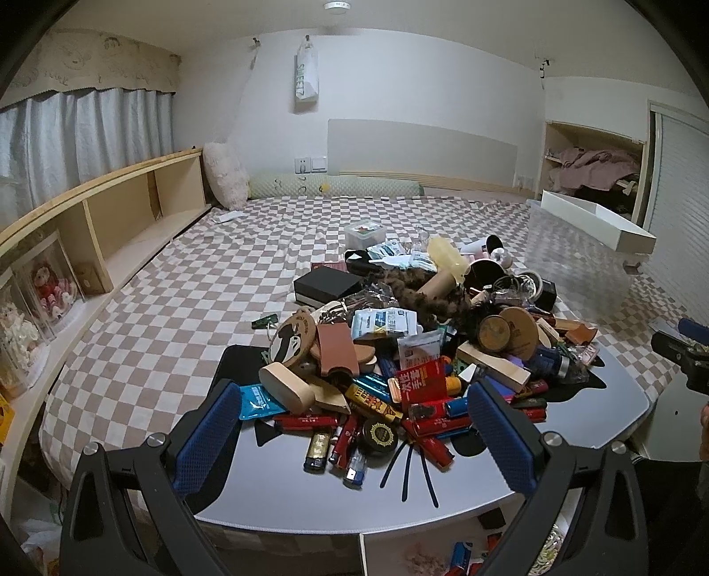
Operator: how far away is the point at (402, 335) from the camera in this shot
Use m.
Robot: Depth: 0.371 m.
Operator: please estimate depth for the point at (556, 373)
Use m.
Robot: The camera is 0.339 m from the point at (556, 373).
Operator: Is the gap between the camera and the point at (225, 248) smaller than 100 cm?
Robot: yes
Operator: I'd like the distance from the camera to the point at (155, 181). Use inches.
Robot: Approximately 35.7 in.
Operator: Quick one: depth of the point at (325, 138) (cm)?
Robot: Its depth is about 121.9 cm.
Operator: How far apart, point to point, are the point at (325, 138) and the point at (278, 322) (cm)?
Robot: The distance is about 113.9 cm.
